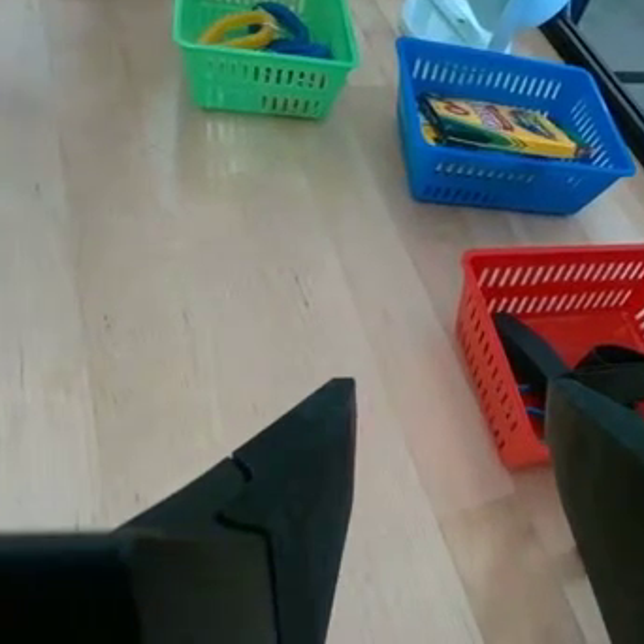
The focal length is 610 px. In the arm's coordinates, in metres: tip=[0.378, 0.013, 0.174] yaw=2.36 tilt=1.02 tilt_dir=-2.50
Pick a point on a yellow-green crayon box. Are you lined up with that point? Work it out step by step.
Yellow-green crayon box: pixel (509, 127)
Spot straight below the gripper: (319, 608)
Offset right in the picture ≈ 0.102 m
Offset up in the picture ≈ 0.301 m
Picture right, in the arm's axes = (cos(yaw), sin(yaw)) = (cos(2.36), sin(2.36)) = (-0.710, 0.704)
Picture up, in the arm's axes = (-sin(yaw), cos(yaw)) = (-0.704, -0.710)
Move = offset right × picture right + offset up × picture up = 0.102 × (-0.710, 0.704) + 0.301 × (-0.704, -0.710) = (-0.284, -0.142) m
New position = tip + move = (0.378, 0.013) + (-0.284, -0.142) = (0.094, -0.129) m
Distance to move = √((-0.284)² + (-0.142)²) = 0.318 m
Lined up (within 0.02 m)? 0.318 ≥ 0.02, so no
